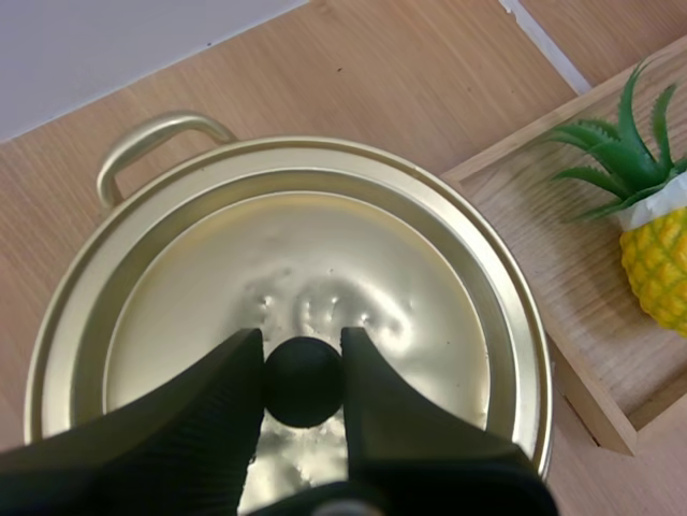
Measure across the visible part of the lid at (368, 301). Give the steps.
Real size ≈ 16.8 cm
Endpoints: (62, 282), (535, 312)
Size in pixels = √((535 − 62)² + (312 − 282)²) = 474 px
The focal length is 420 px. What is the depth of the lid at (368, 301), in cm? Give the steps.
Depth = focal length × real size / size in pixels = 420 × 16.8 / 474 = 14.9 cm
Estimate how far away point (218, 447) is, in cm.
8.7
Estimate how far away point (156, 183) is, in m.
0.152
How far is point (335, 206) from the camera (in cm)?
15.8
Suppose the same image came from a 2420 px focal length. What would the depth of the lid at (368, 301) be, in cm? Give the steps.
Depth = focal length × real size / size in pixels = 2420 × 16.8 / 474 = 85.8 cm
